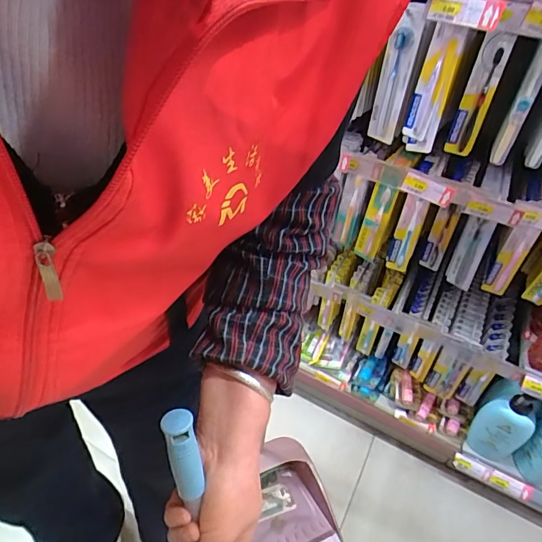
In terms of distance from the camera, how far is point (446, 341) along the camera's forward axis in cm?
101.2

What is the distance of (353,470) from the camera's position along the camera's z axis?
1130mm

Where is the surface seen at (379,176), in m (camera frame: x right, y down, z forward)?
(0.225, -0.197, 0.867)

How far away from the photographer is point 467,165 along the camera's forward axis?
37.51 inches

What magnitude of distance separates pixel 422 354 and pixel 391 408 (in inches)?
7.19

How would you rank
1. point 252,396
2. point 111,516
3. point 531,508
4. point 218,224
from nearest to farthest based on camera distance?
1. point 218,224
2. point 252,396
3. point 111,516
4. point 531,508

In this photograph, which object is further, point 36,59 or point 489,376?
point 489,376

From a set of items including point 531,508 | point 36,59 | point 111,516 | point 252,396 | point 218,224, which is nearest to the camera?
point 36,59

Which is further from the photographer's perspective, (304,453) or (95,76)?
(304,453)

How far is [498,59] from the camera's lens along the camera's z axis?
0.718 metres

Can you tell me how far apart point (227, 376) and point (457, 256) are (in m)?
0.747

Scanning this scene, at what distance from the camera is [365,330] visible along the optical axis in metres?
1.154

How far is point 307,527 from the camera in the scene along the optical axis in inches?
40.28

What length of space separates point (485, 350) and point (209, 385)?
2.756 ft

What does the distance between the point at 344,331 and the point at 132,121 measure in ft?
3.784

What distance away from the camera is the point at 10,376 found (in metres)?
0.232

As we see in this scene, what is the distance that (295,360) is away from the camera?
1.266ft

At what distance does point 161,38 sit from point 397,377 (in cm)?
120.2

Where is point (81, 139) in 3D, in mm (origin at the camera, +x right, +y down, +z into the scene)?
(-83, -57, 182)

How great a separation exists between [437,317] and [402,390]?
254 millimetres

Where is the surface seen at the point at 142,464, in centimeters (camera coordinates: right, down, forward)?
(-21.7, 32.8, 70.6)

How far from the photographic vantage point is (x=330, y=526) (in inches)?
39.66

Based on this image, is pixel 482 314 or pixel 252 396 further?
pixel 482 314
